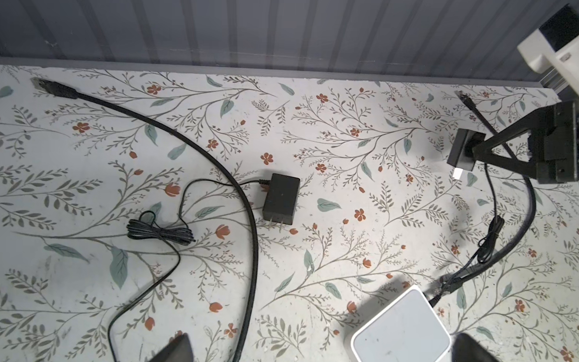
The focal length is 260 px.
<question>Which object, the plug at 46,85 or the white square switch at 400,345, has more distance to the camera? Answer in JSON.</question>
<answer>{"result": "plug"}</answer>
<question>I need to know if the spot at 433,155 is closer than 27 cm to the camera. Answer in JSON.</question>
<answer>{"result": false}</answer>
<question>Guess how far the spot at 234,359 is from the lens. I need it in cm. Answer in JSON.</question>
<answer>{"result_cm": 23.7}</answer>
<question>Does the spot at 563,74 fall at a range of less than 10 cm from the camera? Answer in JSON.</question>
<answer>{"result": false}</answer>
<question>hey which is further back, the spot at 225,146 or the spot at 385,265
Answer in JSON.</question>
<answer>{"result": "spot at 225,146"}</answer>
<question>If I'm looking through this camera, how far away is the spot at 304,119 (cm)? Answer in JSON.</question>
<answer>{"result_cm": 40.3}</answer>
